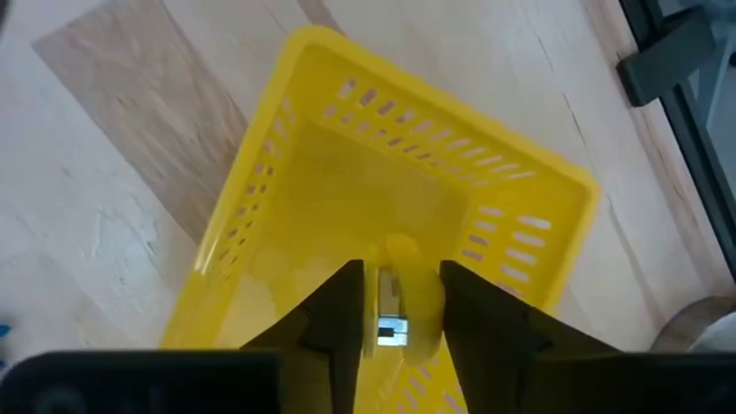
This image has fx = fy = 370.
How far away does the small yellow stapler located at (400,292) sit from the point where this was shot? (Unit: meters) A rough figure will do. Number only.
0.09
